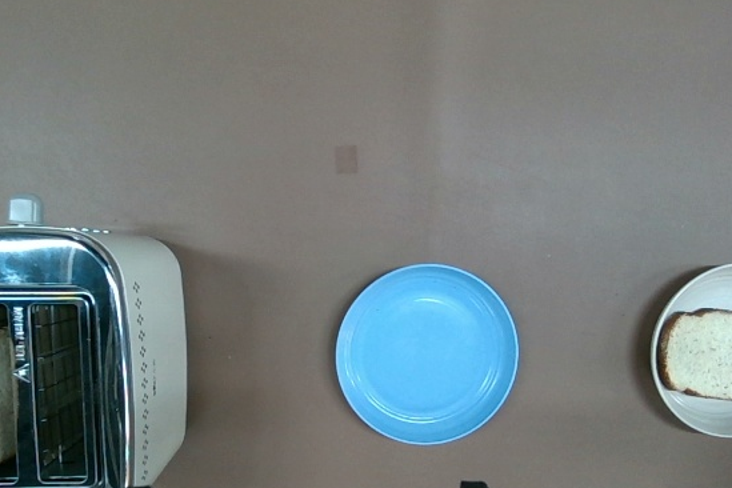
Question: Would a person carrying the blue plate at (426,347) over to the toaster have to move it toward the right or the left side of the photo?
Answer: left

Question: Looking at this image, is the blue plate at (426,347) narrow enough for a gripper whose fingers open to 80 mm? Answer yes or no.
Answer: no

Question: With the toaster as the destination, does the blue plate at (426,347) travel closer to the camera or farther from the camera?
Answer: closer

